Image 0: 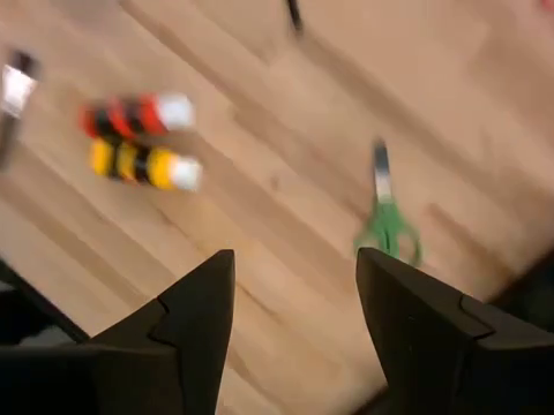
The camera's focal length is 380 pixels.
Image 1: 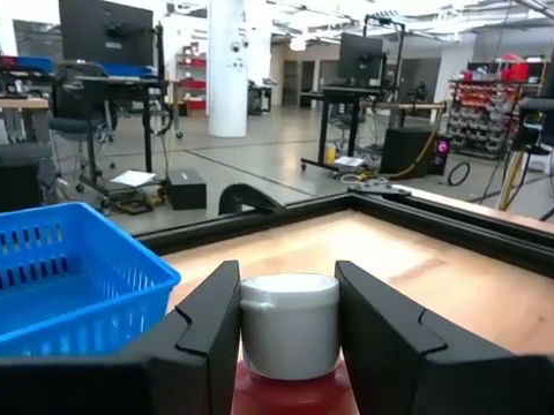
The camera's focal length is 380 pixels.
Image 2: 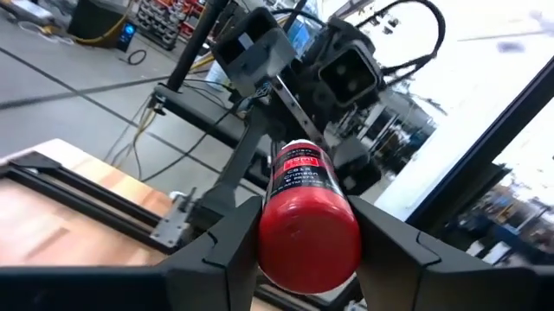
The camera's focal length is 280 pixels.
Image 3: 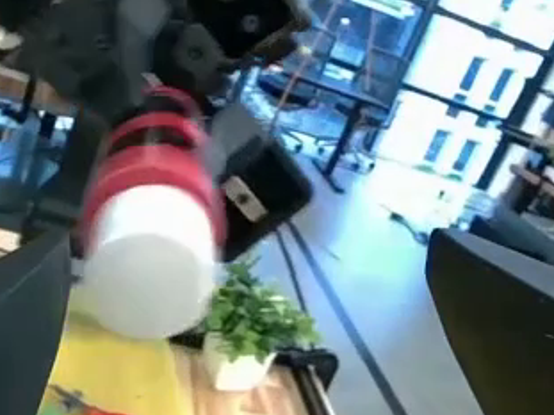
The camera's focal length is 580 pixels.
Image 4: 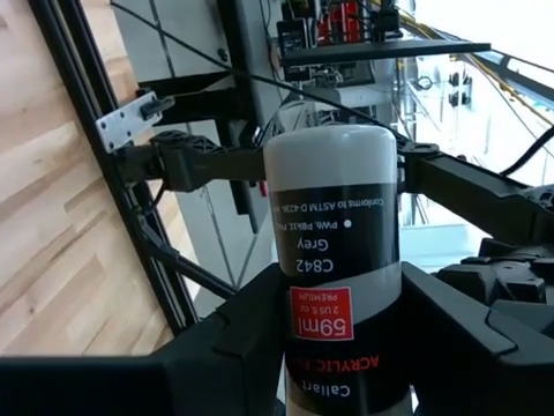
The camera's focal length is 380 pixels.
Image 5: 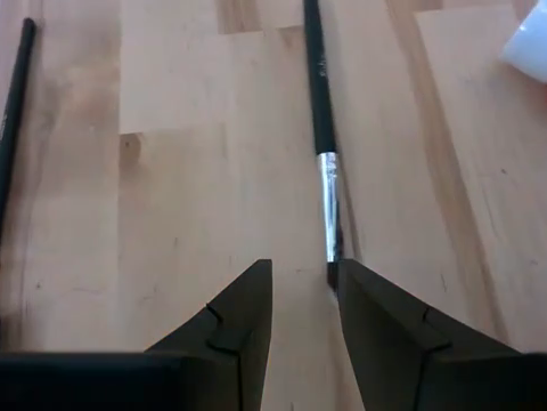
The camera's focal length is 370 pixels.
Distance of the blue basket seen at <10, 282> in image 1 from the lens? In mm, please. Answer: 252 mm
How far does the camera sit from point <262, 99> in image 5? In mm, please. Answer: 151 mm
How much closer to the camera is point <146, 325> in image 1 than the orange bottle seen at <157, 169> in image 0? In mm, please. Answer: 149 mm
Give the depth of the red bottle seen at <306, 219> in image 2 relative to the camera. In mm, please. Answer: 80 mm
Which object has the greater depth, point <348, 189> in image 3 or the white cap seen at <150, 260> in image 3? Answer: point <348, 189> in image 3
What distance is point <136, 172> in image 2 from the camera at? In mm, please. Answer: 2134 mm
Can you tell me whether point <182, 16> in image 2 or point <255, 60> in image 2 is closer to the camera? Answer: point <255, 60> in image 2
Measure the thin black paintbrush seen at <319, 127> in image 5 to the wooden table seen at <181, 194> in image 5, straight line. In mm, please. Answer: 59 mm
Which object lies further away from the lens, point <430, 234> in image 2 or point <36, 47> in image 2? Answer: point <36, 47> in image 2
